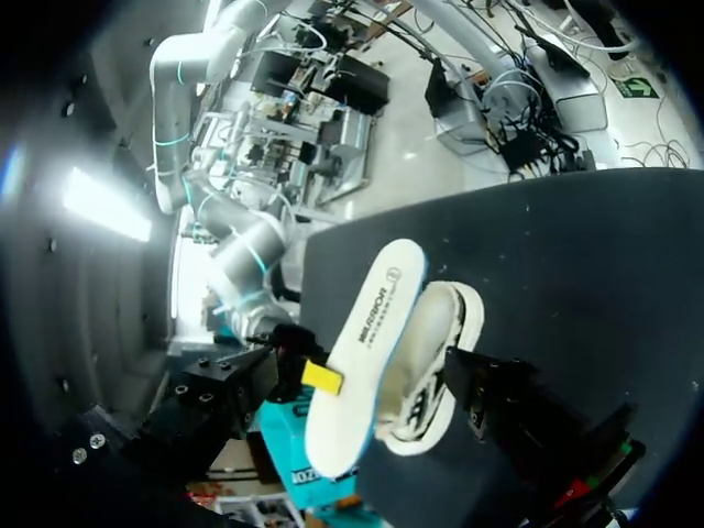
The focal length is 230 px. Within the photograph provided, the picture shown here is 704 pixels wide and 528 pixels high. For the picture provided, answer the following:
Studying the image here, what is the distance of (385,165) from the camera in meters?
1.626

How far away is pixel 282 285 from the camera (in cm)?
133.0

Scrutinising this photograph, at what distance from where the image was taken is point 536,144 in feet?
2.042

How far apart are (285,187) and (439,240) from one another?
3153mm

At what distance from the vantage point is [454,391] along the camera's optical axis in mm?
88

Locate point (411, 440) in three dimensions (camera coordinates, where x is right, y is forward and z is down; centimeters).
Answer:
(7.1, 23.8, 22.2)

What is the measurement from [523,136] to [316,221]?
126.0 cm

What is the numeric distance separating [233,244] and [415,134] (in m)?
1.475

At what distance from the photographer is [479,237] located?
0.259m

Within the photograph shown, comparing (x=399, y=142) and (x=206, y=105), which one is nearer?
(x=399, y=142)

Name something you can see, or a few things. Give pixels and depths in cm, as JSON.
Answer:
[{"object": "insole", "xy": [369, 342], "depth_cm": 18.8}]

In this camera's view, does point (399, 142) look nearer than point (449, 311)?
No

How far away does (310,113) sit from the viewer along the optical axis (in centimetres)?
270.5

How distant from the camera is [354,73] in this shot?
1474 millimetres

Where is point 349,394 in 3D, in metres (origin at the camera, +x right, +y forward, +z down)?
(-0.007, 0.182, 0.108)

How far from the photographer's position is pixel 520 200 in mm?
211

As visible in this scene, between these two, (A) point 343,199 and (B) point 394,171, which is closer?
(B) point 394,171

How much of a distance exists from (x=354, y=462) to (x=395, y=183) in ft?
5.196
